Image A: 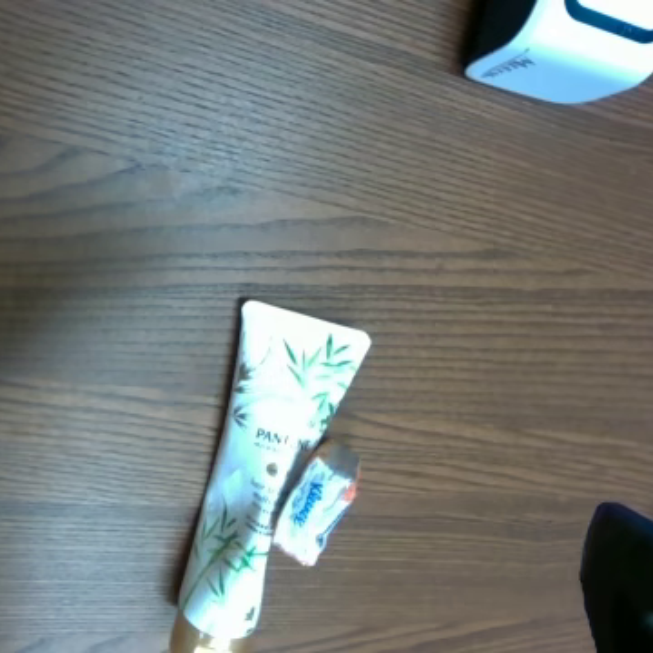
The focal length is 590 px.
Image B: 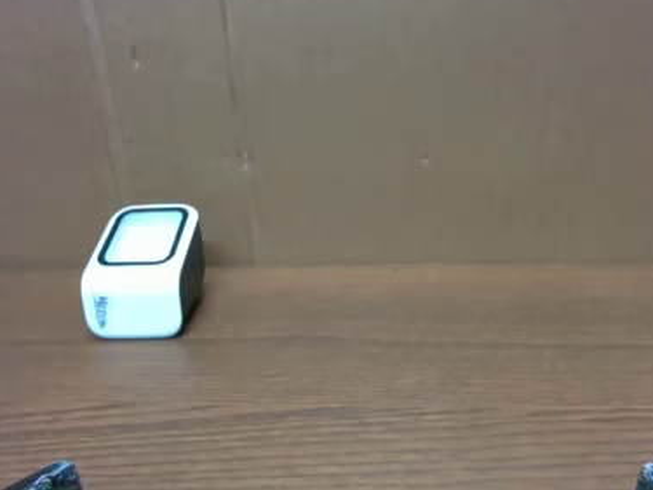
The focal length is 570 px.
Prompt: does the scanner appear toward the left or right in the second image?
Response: Left.

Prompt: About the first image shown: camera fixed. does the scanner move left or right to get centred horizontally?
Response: Left.

